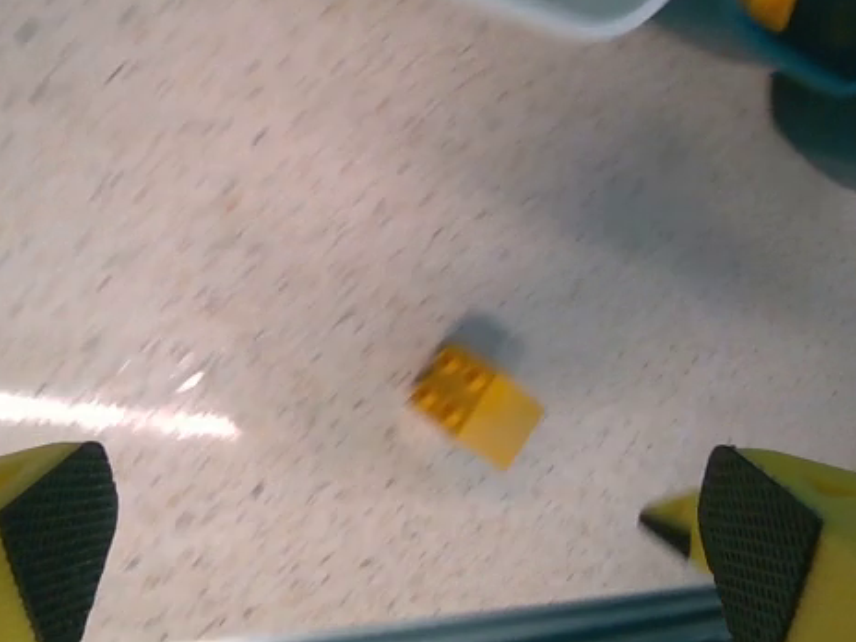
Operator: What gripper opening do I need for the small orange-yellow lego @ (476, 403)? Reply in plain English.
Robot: Looks like 1.2 inches.
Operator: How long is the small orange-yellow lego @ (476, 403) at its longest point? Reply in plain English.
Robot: Estimated 2.0 inches.
